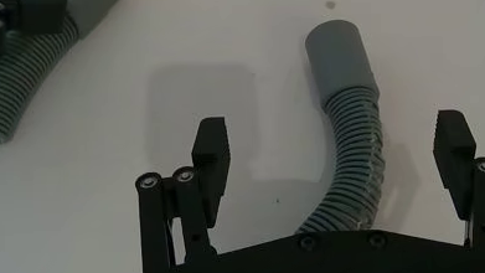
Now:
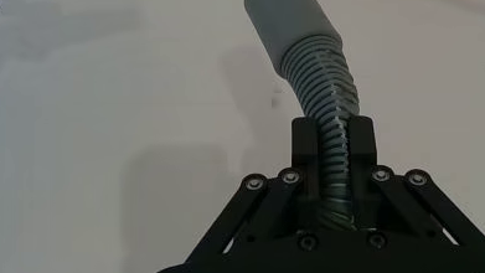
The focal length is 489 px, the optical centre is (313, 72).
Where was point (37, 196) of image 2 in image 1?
[98, 124]
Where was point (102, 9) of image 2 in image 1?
out of view
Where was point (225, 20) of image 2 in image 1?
out of view
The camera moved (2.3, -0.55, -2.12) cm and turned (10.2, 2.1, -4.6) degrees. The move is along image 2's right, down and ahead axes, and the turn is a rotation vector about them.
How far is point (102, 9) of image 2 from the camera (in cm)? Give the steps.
In image 1: out of view, so can't triangulate
Estimated depth ≈ 30.9 cm
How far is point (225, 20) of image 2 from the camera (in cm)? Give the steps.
In image 1: out of view, so can't triangulate
Estimated depth ≈ 31.8 cm
